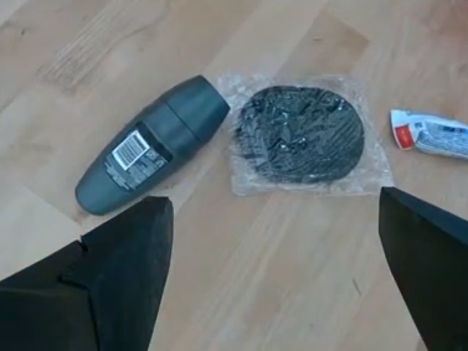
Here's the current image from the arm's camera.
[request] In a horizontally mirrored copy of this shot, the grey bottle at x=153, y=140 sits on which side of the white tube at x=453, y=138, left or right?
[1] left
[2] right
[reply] 2
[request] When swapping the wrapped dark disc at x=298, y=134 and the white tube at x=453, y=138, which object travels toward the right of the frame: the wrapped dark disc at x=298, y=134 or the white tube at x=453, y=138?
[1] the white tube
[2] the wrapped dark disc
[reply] 2
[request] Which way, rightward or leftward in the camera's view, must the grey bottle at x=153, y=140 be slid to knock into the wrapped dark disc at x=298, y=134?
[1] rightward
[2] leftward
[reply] 1
